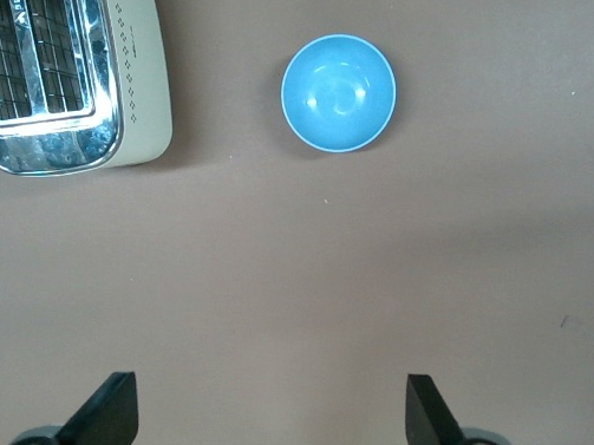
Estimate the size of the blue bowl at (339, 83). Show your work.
True span: about 13.6 cm
Opposite edges: (338, 34), (338, 151)
Span in the image = 151 - 34 = 117 px
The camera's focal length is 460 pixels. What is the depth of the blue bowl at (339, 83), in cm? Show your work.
Depth = focal length * true span / span in the image = 460 * 13.6 / 117 = 53.5 cm
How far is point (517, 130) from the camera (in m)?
0.587
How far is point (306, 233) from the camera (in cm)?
62.6
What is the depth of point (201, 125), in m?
0.605
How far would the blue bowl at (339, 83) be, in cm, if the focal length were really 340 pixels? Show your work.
Depth = focal length * true span / span in the image = 340 * 13.6 / 117 = 39.5 cm
